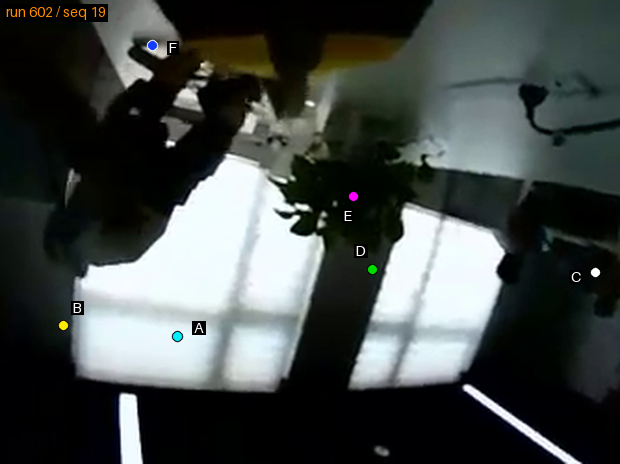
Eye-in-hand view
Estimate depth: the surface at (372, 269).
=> 3.34 m
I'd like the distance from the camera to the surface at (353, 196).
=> 1.08 m
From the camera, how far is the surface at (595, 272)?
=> 2.68 m
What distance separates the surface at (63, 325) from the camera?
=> 2.37 m
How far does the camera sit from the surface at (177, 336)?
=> 2.77 m
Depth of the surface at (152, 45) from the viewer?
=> 0.67 m
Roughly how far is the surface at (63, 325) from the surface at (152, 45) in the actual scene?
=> 2.49 m
